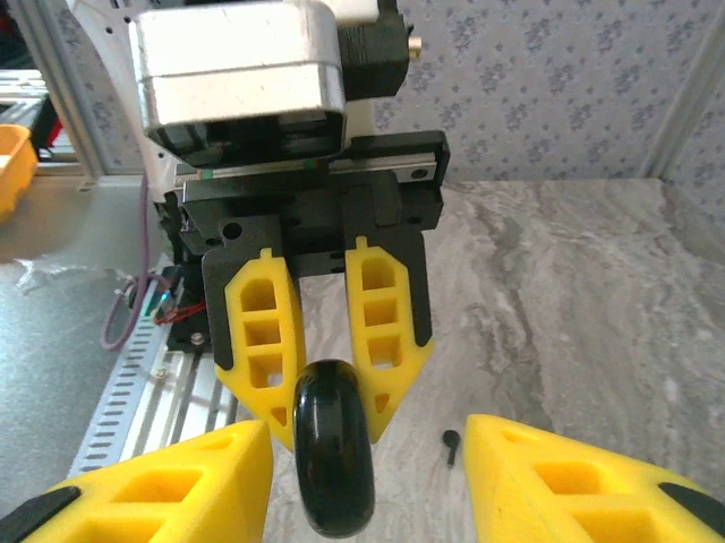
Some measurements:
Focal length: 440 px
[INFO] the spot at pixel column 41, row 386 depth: 447 mm
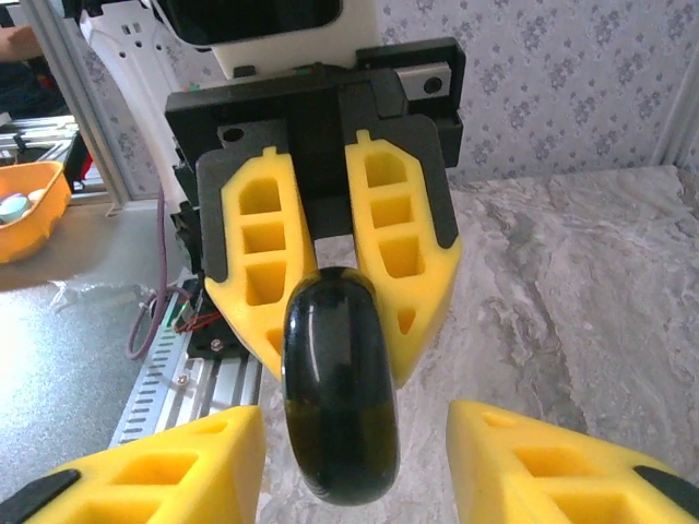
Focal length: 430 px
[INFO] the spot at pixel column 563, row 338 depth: 464 mm
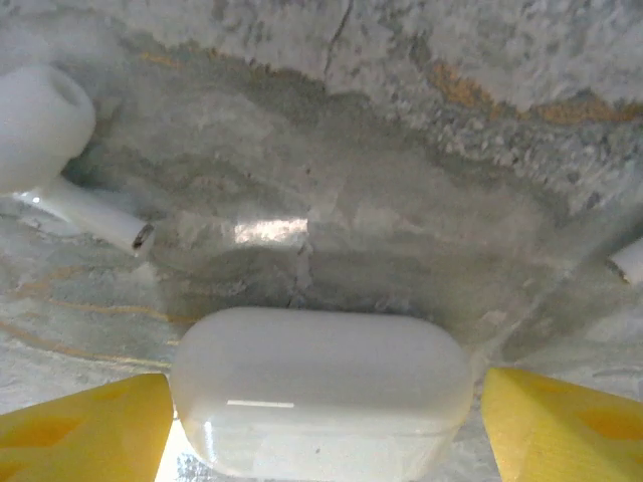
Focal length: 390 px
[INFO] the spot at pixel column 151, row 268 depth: 79 mm
